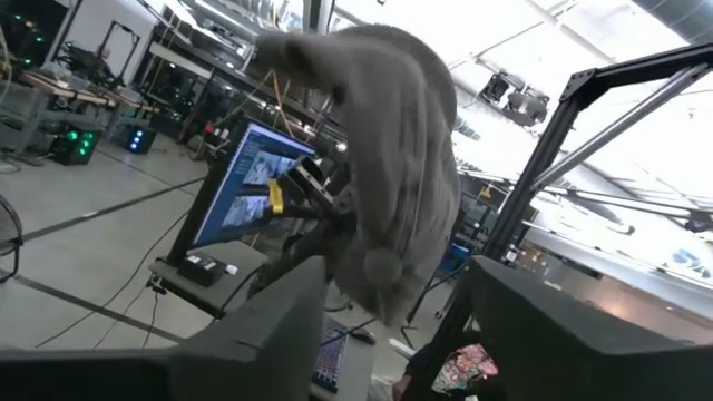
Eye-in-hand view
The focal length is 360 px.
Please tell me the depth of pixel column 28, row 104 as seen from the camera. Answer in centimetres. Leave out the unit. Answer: 345.1
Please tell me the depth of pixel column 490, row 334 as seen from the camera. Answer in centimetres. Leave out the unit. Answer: 9.1
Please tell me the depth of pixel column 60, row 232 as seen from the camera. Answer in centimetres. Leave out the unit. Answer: 279.5
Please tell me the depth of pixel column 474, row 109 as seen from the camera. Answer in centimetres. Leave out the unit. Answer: 417.8
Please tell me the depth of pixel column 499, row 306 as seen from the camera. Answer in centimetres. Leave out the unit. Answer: 8.6
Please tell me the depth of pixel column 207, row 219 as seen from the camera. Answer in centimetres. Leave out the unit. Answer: 105.5
